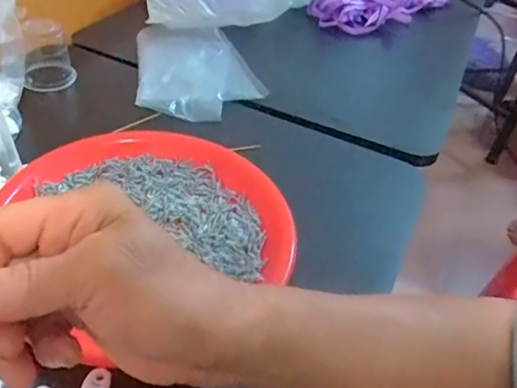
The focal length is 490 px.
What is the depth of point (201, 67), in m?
0.59
